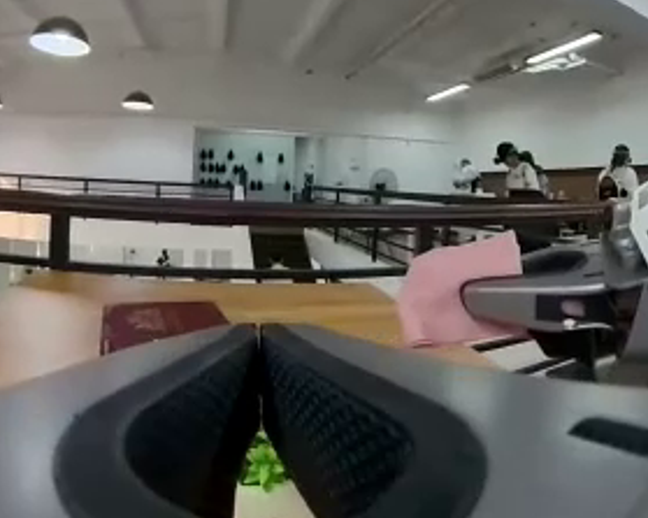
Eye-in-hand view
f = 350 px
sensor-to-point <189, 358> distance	3.5 inches
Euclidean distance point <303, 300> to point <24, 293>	25.9 inches
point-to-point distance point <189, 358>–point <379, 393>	1.9 inches
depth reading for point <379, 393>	3.1 inches
